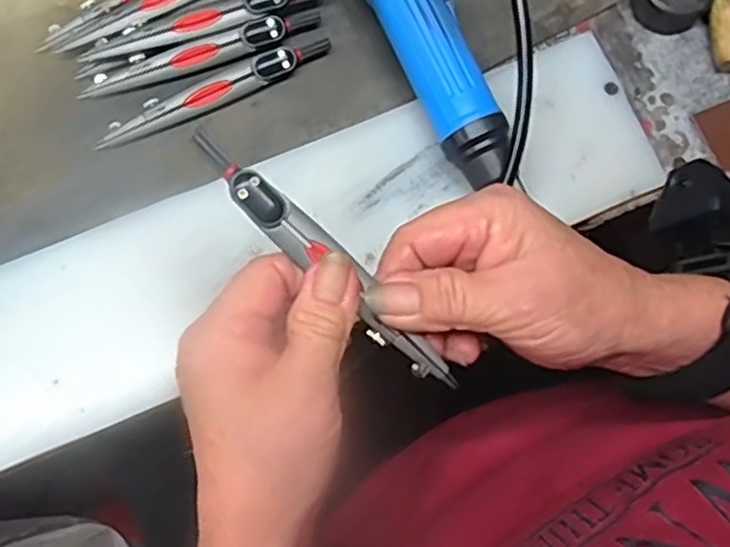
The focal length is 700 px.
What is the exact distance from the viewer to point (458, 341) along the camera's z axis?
0.914ft

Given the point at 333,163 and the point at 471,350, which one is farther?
the point at 333,163

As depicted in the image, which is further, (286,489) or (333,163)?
(333,163)

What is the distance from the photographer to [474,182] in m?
0.350

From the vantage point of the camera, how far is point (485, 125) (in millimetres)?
341

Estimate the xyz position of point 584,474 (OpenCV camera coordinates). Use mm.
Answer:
(92, 84, 298)

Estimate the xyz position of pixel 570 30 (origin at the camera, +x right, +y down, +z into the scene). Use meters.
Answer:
(0.114, -0.135, 0.394)

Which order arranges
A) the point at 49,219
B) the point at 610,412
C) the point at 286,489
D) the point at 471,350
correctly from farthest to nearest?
the point at 49,219 → the point at 610,412 → the point at 471,350 → the point at 286,489

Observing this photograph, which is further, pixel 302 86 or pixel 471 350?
pixel 302 86

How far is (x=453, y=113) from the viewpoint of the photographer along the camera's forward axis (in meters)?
0.345

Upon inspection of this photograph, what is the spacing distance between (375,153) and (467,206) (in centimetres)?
11.6

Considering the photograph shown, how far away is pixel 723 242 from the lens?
0.940 ft

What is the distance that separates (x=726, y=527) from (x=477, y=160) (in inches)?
7.45

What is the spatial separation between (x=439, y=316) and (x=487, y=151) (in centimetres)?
12.1

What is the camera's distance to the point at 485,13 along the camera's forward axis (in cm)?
39.5

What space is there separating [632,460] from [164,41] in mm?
301

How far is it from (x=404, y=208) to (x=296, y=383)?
0.501 ft

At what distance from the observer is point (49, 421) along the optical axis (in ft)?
1.063

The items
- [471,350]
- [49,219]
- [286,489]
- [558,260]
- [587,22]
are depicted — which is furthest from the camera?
[587,22]

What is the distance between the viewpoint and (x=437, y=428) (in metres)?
0.393

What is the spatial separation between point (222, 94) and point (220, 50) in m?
0.025

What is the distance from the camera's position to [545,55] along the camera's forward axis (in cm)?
39.0

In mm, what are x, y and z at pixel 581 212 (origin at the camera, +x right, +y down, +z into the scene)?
(115, -32, 377)
